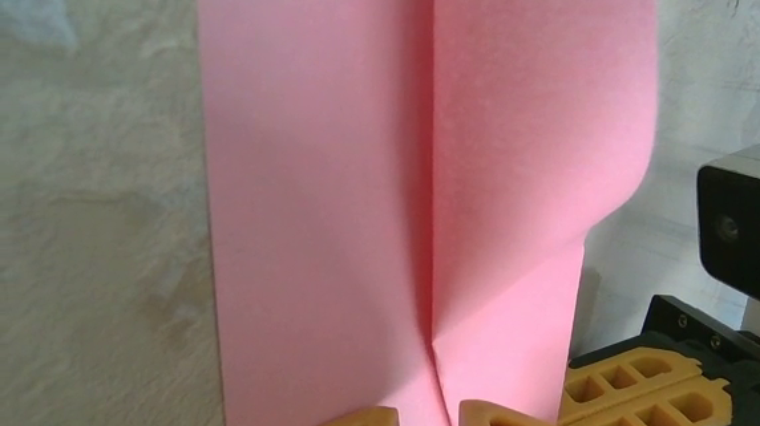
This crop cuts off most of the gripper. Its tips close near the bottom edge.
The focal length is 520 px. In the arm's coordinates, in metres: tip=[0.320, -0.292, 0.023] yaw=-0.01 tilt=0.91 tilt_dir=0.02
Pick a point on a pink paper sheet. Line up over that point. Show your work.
Pink paper sheet: at (350, 299)
Spot straight below the gripper: (391, 405)
Error right in the image ≈ -0.009 m
Error up in the image ≈ 0.028 m
Image right, in the arm's axes = (cos(yaw), sin(yaw)) = (cos(-0.01), sin(-0.01)) = (1.000, -0.010)
Image up, in the arm's axes = (-sin(yaw), cos(yaw)) = (0.010, 1.000)
Move = error right · image right + error up · image up = -0.009 · (1.000, -0.010) + 0.028 · (0.010, 1.000) = (-0.009, 0.028) m
New position = tip + move = (0.320, -0.292) + (-0.009, 0.028) = (0.311, -0.264) m
Length of the move = √((-0.009)² + 0.028²) = 0.029 m
Lined up already (within 0.02 m)? 0.029 ≥ 0.02, so no
